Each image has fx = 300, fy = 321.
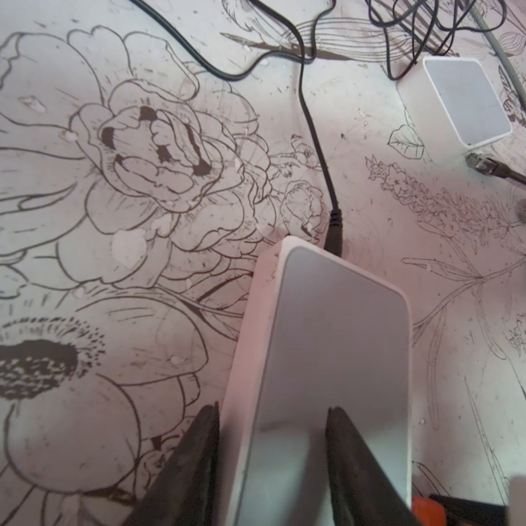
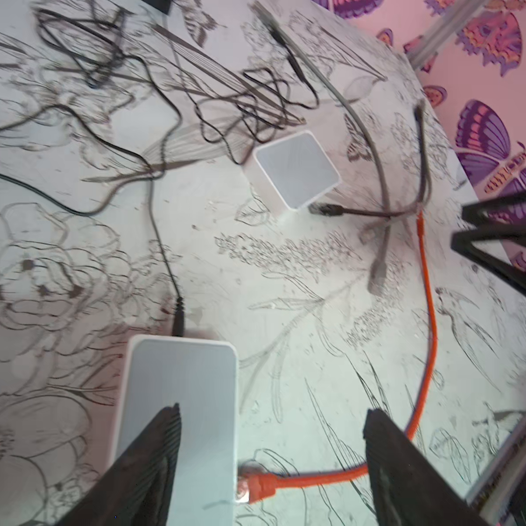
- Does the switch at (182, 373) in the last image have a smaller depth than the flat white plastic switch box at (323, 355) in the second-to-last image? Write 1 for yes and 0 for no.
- 0
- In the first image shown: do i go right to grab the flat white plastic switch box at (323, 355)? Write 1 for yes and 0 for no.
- 1
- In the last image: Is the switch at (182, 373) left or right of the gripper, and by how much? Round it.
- Left: 5cm
